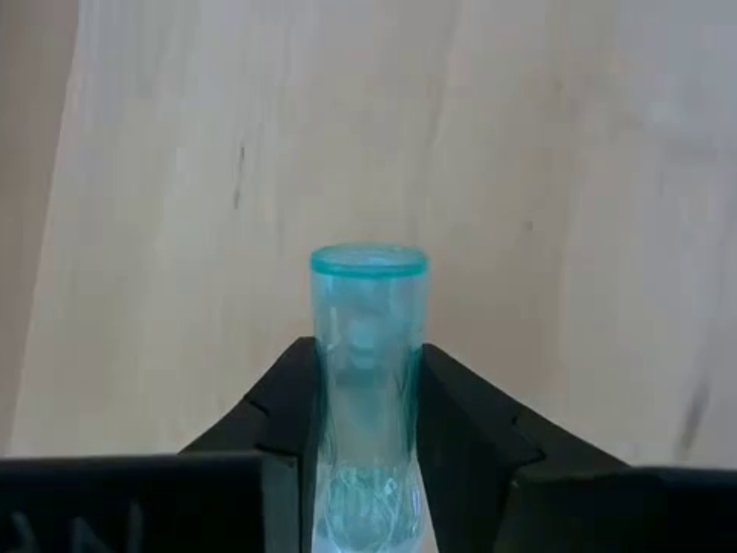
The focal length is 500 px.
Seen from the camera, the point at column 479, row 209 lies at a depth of 17.2 cm.
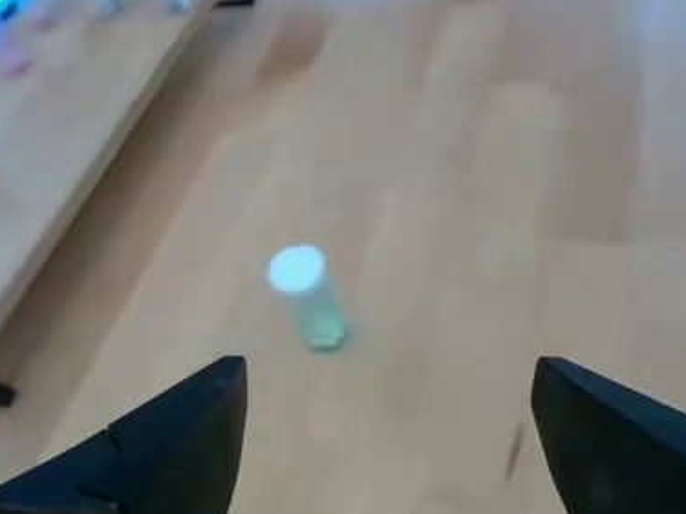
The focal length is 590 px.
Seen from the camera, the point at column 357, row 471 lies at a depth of 27.1 cm.
